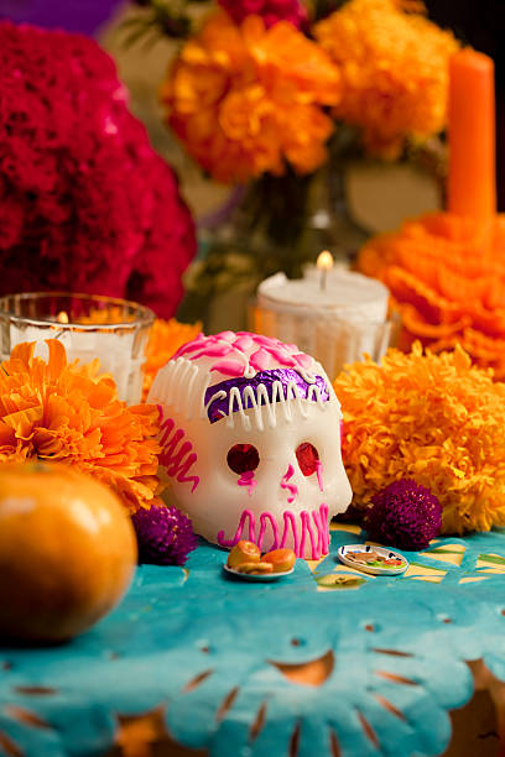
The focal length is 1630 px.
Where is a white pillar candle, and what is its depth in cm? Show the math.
Position in the image: (326, 313)
Opposite edges: (258, 299), (390, 327)
Span in the image = sqrt((390 - 258)^2 + (327 - 299)^2) = 135 px
Physical span: about 5.3 cm
Depth = focal length * physical span / span in the image = 1630 * 5.3 / 135 = 64.0 cm
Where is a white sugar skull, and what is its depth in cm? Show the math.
Position in the image: (253, 443)
Opposite edges: (201, 337), (307, 557)
Span in the image = sqrt((307 - 201)^2 + (557 - 337)^2) = 244 px
Physical span: about 8.2 cm
Depth = focal length * physical span / span in the image = 1630 * 8.2 / 244 = 54.8 cm
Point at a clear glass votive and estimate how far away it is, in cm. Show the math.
Position in the image: (326, 333)
Opposite edges: (248, 319), (394, 344)
Span in the image = sqrt((394 - 248)^2 + (344 - 319)^2) = 148 px
Physical span: about 5.8 cm
Depth = focal length * physical span / span in the image = 1630 * 5.8 / 148 = 63.9 cm
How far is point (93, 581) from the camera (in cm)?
45.8
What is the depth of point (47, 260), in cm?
65.2
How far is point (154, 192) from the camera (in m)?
0.681
